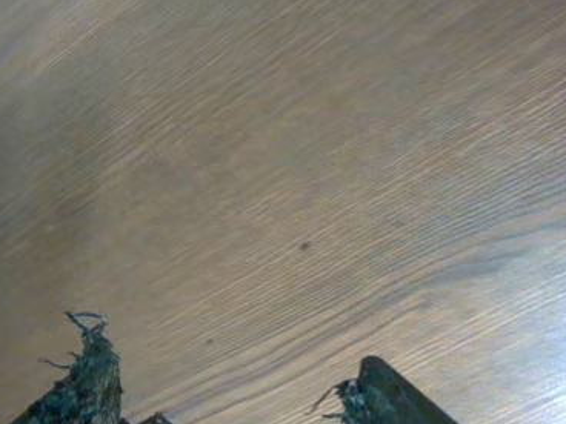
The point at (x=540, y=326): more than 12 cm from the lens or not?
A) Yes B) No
A
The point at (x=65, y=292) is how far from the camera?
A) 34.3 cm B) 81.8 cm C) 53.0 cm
A
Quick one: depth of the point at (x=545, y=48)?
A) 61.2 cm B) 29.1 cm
B
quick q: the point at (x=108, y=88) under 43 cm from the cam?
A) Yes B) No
A
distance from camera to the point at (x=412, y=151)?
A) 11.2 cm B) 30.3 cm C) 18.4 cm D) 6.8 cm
B
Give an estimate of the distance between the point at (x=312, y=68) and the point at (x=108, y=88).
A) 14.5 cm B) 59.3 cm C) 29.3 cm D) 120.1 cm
A
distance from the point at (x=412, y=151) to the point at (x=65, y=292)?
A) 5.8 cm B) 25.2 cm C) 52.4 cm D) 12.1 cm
B
